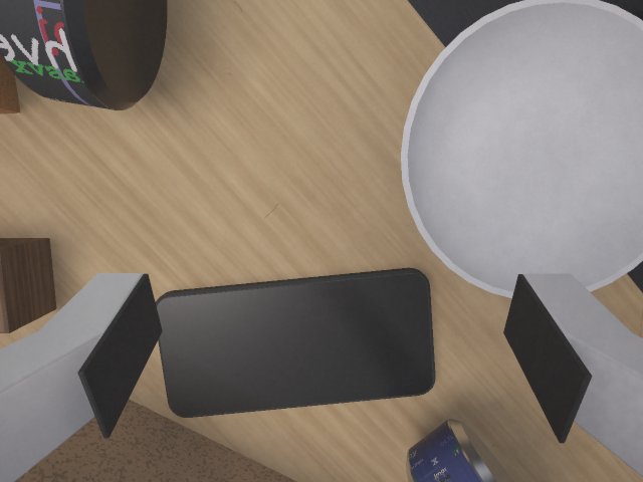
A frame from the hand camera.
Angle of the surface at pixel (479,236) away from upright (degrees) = 55
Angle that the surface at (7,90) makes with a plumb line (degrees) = 0
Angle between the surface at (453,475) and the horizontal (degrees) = 69
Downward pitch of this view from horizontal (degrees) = 82
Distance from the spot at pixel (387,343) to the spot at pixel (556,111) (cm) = 14.6
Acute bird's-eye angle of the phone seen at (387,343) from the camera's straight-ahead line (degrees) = 89
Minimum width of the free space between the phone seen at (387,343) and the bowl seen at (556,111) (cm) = 2.2
